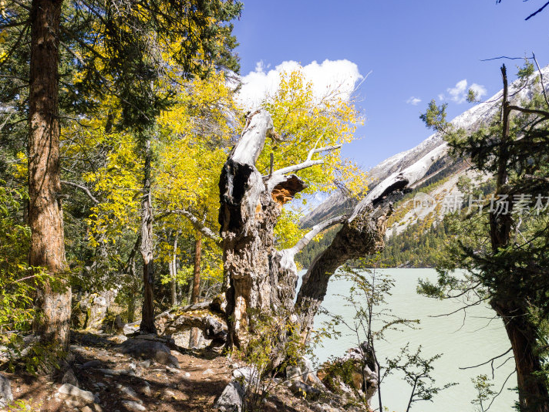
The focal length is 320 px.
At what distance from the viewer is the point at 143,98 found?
4.84 metres

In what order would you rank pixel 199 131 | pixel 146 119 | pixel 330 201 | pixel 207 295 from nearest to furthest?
pixel 146 119 < pixel 199 131 < pixel 330 201 < pixel 207 295

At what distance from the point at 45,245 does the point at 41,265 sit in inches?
7.8

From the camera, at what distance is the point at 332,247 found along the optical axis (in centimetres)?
576

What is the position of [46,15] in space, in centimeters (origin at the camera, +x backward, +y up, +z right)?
(-346, 206, -247)

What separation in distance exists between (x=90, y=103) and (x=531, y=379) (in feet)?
24.1

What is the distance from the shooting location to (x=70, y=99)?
4692 millimetres

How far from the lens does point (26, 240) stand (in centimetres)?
318

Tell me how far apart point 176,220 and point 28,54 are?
581cm

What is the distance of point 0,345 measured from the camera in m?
3.04

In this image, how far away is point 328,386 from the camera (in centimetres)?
585

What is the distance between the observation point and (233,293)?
509cm

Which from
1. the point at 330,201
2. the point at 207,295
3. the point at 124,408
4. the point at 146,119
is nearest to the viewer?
the point at 124,408

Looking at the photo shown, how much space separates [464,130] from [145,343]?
7.09 m

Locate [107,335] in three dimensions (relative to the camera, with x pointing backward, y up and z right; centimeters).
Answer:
(-766, -309, -399)

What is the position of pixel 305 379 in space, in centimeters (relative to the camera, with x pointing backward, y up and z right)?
(-507, -275, 49)

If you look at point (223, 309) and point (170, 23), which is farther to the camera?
point (223, 309)

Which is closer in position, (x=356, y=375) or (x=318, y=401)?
(x=318, y=401)

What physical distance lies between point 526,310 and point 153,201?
7.84 m

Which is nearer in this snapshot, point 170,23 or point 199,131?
point 170,23

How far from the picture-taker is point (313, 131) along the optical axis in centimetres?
895

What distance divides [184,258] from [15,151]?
9.72 meters

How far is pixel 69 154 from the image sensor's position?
29.7 feet
